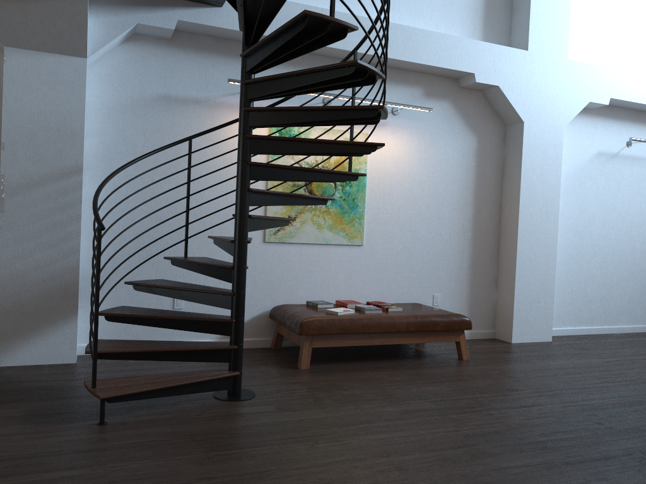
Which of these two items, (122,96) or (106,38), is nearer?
(106,38)

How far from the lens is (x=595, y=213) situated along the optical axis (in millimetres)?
7267

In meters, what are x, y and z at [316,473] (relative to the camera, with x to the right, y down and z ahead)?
(-0.03, 1.16, 2.80)

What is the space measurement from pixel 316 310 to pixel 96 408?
2.22 metres

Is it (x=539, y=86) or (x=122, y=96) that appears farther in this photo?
(x=539, y=86)

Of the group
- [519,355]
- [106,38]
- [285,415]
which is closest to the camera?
[285,415]

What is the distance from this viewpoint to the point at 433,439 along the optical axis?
10.9 ft

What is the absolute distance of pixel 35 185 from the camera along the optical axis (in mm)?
4523

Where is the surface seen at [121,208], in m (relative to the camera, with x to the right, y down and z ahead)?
(-1.82, -0.30, 5.06)

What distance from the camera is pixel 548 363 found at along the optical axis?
5.50m

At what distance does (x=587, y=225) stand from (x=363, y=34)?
154 inches

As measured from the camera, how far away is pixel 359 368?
496 centimetres

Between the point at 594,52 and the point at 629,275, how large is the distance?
9.78ft

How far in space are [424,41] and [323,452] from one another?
4.41m

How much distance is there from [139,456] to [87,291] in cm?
247

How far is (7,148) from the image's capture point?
14.6 ft

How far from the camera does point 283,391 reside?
13.6ft

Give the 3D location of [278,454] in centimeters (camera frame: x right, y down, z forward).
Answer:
(-24, 114, 301)

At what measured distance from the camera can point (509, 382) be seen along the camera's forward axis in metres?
4.70

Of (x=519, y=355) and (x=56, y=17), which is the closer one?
(x=56, y=17)

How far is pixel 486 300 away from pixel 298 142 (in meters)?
3.69

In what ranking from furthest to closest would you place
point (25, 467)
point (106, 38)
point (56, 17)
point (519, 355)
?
point (519, 355)
point (106, 38)
point (56, 17)
point (25, 467)

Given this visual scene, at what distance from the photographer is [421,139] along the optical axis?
20.4ft
